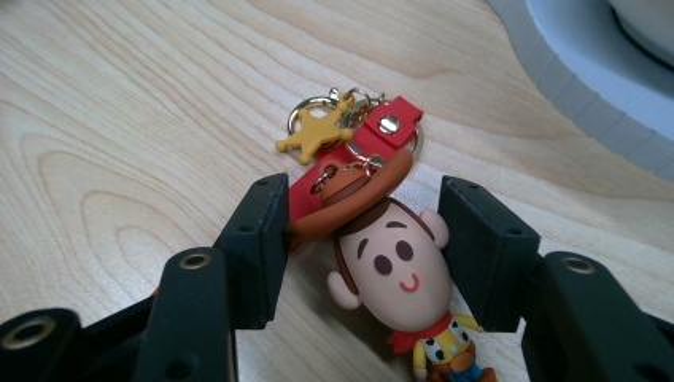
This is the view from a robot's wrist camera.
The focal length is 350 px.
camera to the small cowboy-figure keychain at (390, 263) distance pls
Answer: Approx. 8 cm.
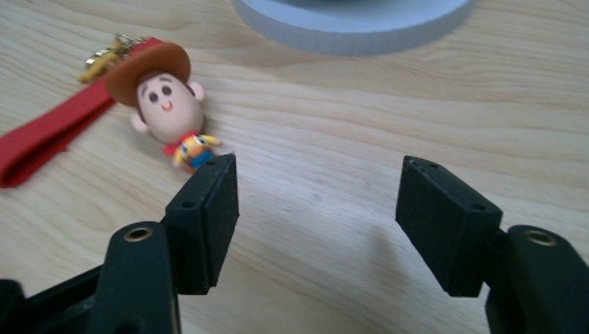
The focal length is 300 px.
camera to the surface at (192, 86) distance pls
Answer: Approx. 15 cm.
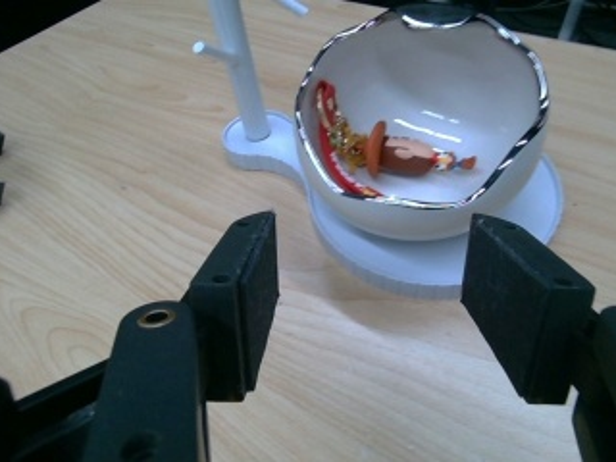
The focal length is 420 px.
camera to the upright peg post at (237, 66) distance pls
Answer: Approx. 29 cm.
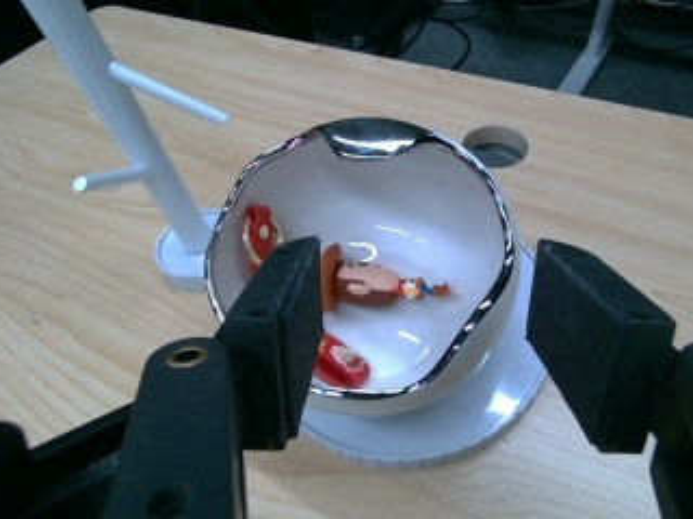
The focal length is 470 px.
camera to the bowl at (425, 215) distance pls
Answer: Approx. 25 cm.
